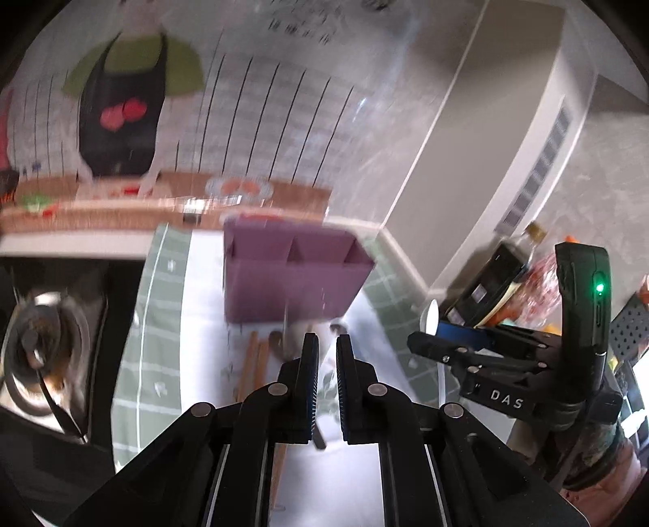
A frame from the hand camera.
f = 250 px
Q: Give the depth of the spot at <263, 350> relative to the camera. Report lengths in centimetres.
A: 29.5 centimeters
Q: What's the depth to the spot at <389, 433> (centimetres)?
A: 6.0 centimeters
Q: In this picture, how far from the camera is the spot at <172, 404> (centimetres)?
A: 19.8 centimeters
